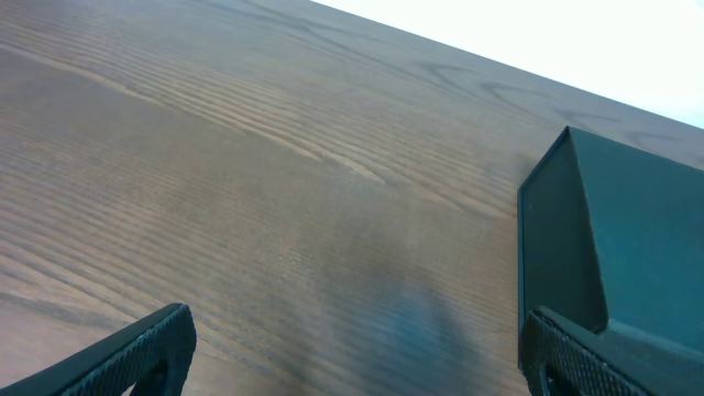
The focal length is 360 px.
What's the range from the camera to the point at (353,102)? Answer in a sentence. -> The point at (353,102) appears at a camera distance of 39.7 cm.
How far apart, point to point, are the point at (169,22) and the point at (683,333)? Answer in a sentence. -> The estimated distance from the point at (683,333) to the point at (169,22) is 54.9 cm.
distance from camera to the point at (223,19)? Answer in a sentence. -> The point at (223,19) lies at roughly 47.0 cm from the camera.
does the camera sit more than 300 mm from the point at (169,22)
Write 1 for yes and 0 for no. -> 1
